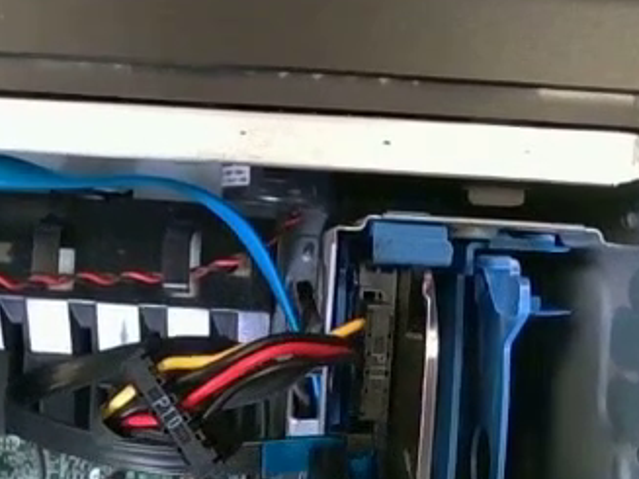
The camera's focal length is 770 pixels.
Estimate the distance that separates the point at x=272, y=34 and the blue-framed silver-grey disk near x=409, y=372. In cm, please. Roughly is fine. 8
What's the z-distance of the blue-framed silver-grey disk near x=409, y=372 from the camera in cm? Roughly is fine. 17
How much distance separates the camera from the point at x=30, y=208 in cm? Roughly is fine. 22
